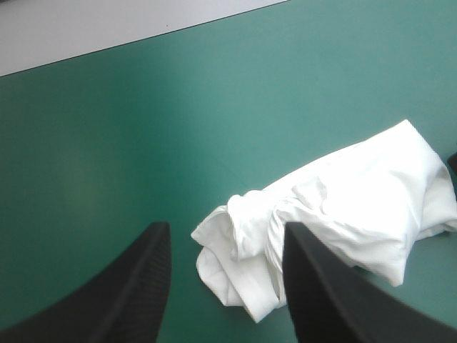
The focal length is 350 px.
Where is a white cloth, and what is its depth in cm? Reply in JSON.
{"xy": [370, 225], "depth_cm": 31.3}
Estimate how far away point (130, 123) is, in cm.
50.7
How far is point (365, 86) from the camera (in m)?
0.50
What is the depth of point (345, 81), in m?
0.51
